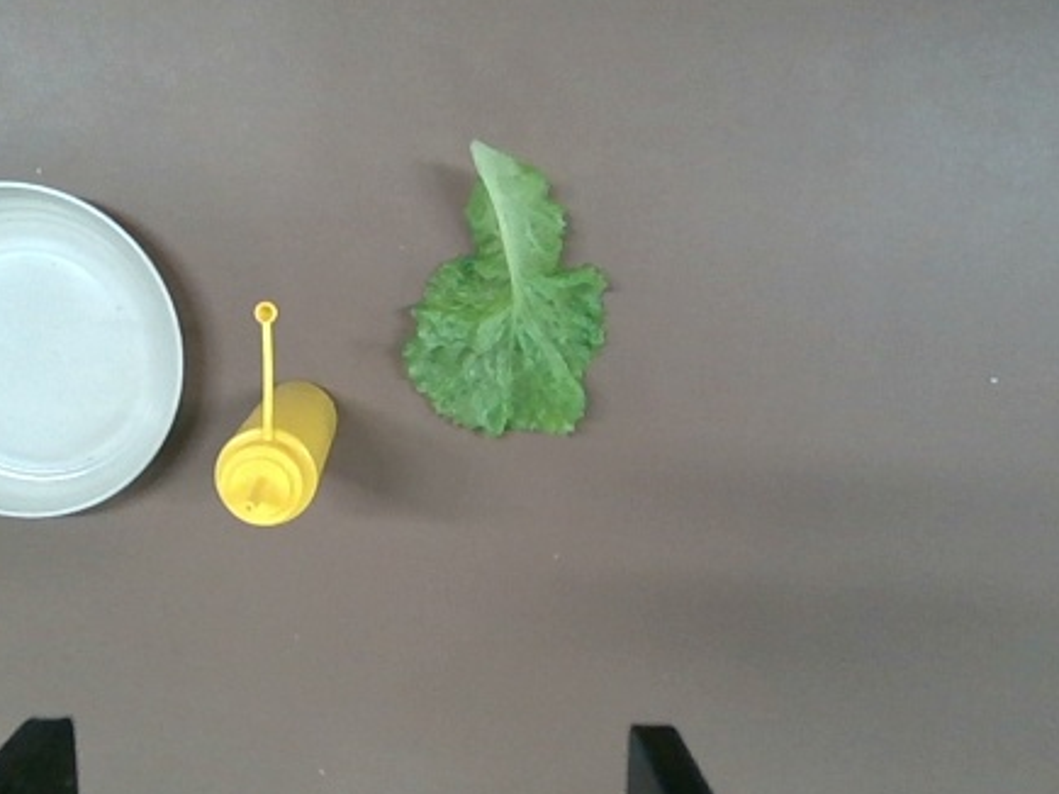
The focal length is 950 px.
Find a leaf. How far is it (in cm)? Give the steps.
Position in the image: (510, 325)
Edge pixels: (474, 427), (555, 203)
Apparent size = √((555 − 474)² + (427 − 203)²) = 238 px
Actual size ≈ 13.9 cm
Depth = focal length × actual size ÷ apparent size = 950 × 13.9 ÷ 238 = 55.5 cm
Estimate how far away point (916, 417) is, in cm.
56.8
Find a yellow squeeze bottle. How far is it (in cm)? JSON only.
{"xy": [273, 461], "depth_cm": 43.0}
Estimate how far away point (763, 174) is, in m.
0.545
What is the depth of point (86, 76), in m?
0.545
